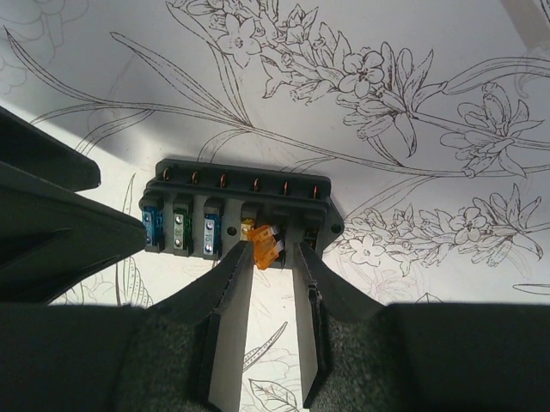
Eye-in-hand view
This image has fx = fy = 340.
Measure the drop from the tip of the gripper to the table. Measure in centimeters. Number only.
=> 4.6
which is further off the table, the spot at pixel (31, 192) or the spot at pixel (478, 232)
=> spot at pixel (31, 192)
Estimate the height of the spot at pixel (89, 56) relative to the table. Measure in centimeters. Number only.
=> 0.0
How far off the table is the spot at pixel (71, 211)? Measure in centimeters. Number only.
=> 8.1
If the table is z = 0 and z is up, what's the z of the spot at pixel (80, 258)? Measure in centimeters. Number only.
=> 7.5
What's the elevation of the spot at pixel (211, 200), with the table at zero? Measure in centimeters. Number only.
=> 2.3
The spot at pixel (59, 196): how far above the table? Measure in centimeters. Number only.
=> 8.5
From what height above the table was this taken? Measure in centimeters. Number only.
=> 17.9
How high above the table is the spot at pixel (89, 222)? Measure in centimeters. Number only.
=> 7.6
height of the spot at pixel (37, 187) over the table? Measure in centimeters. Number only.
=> 9.0
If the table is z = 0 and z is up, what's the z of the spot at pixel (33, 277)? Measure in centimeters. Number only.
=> 8.7
